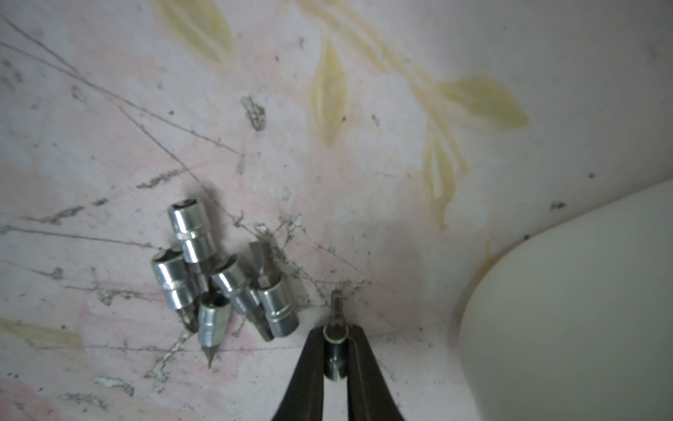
the spot at 236,214 camera distance:
8.2cm
sensor-to-spot at 193,222 distance:
7.4cm
the spot at 523,52 observed depth:
6.7cm
